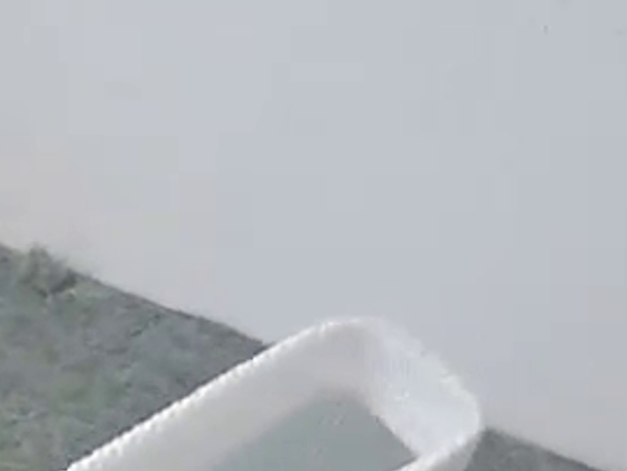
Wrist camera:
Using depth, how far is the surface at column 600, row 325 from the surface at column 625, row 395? ~3.3 cm.
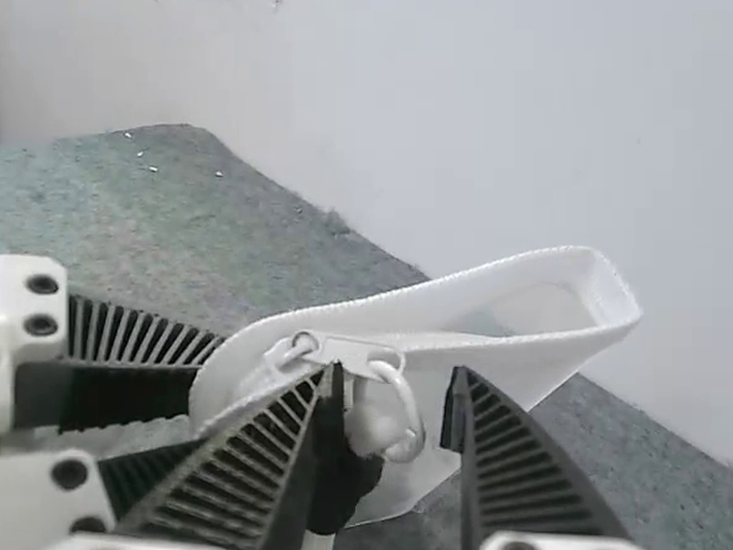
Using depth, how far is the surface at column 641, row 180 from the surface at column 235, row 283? ~32.1 cm.
